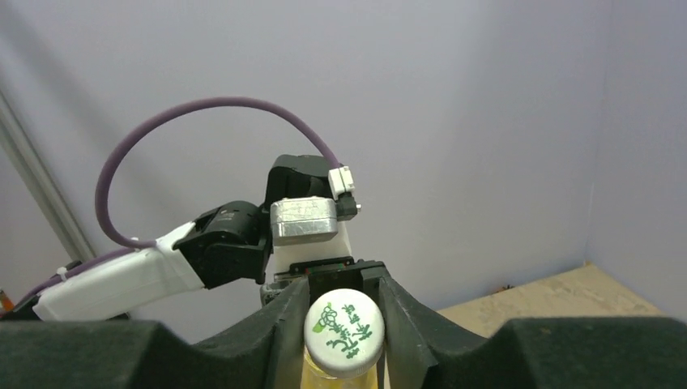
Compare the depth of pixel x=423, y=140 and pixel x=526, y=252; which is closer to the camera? pixel x=423, y=140
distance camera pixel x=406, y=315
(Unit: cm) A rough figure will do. 9 centimeters
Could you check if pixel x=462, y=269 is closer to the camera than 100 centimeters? yep
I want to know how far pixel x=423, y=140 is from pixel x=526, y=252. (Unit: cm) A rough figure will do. 39 centimeters
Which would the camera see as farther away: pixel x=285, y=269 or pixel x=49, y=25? pixel x=49, y=25
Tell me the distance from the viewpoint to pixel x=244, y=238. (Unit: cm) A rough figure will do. 32 centimeters
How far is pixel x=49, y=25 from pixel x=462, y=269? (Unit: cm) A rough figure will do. 88 centimeters
